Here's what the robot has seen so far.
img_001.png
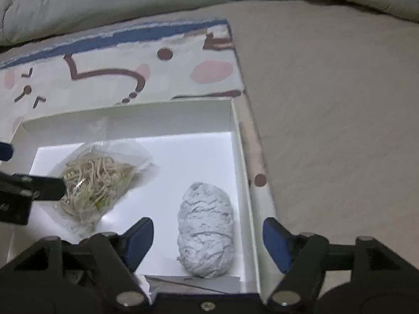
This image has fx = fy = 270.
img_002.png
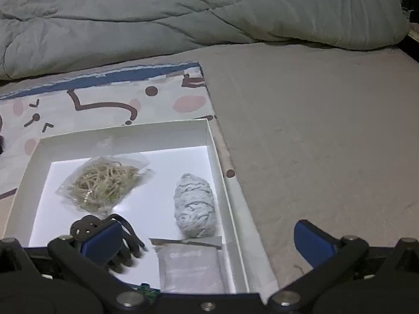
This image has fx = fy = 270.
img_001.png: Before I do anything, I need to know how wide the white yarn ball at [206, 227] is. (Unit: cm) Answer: approx. 4.5 centimetres
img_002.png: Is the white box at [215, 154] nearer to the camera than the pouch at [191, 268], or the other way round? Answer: the pouch
